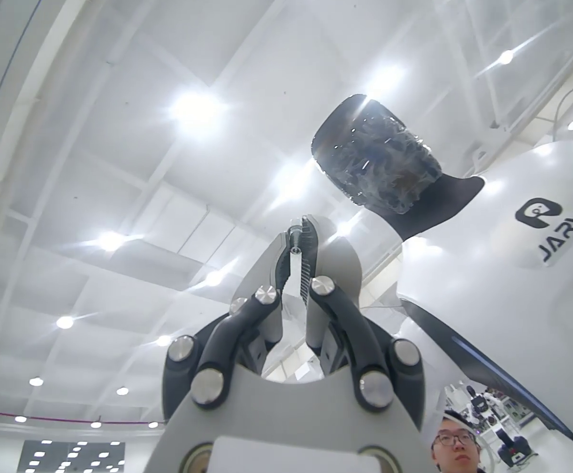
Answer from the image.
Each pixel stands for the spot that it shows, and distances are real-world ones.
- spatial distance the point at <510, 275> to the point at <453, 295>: 5.8 centimeters
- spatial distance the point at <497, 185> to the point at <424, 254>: 11.4 centimeters
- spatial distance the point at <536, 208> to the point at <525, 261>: 5.3 centimeters
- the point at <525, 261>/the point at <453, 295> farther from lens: the point at <453, 295>
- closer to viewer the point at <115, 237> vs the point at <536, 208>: the point at <536, 208>
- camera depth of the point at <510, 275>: 20.2 centimeters
